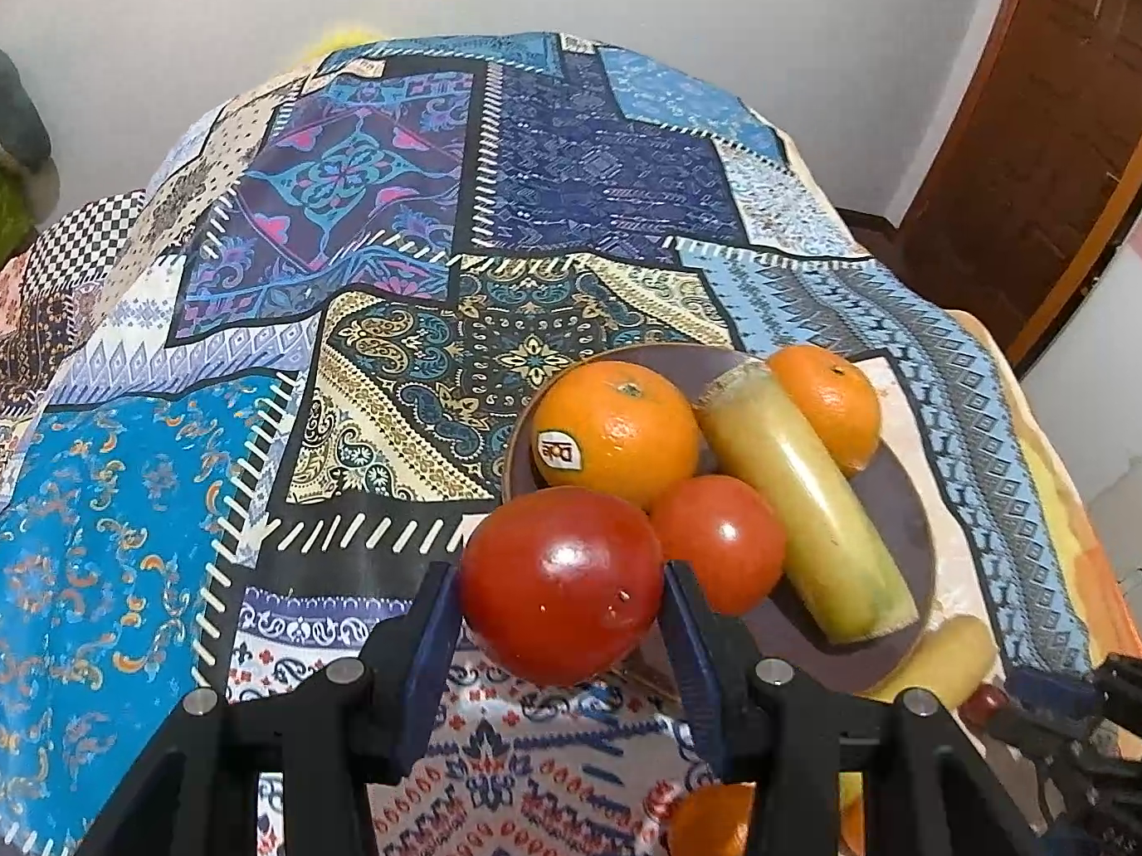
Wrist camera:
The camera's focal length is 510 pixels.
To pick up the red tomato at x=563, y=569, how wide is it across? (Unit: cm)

About 4.4 cm.

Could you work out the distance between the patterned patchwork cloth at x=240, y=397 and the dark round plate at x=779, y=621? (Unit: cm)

About 25.7 cm apart.

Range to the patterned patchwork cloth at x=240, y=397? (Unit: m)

0.211 m from the camera.

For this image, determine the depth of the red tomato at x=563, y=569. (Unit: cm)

The red tomato at x=563, y=569 sits about 10.0 cm away.

